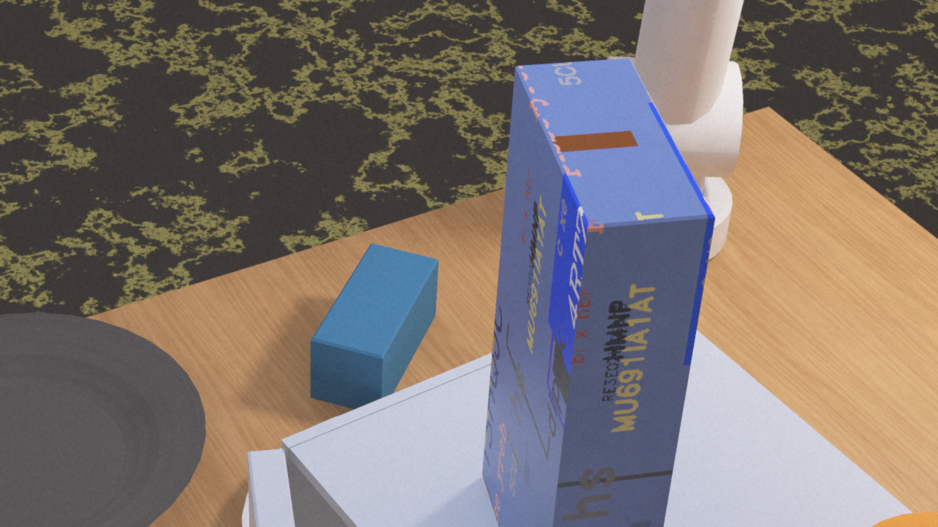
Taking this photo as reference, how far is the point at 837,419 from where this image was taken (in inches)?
44.29

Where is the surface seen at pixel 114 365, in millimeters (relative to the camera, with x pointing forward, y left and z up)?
(1108, 211, -61)

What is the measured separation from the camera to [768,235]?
4.170ft

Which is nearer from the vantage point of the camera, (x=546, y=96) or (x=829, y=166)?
(x=546, y=96)

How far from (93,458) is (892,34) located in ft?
7.128

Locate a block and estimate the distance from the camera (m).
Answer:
[374,327], 1.096 m

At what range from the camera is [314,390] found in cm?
110.8

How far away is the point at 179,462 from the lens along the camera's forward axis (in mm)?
1039

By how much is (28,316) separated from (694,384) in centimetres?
51.8

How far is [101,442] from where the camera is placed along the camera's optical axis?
3.507 ft

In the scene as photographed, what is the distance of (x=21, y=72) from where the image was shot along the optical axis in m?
2.749

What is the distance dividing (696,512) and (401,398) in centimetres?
12.5

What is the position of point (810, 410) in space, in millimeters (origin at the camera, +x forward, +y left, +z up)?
(1130, -207, -89)

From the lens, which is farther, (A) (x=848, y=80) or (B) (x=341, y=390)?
(A) (x=848, y=80)

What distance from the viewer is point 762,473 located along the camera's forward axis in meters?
0.714

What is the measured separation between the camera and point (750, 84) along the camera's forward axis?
2.834m

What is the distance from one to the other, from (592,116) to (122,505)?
53.5cm

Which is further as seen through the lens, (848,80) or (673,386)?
(848,80)
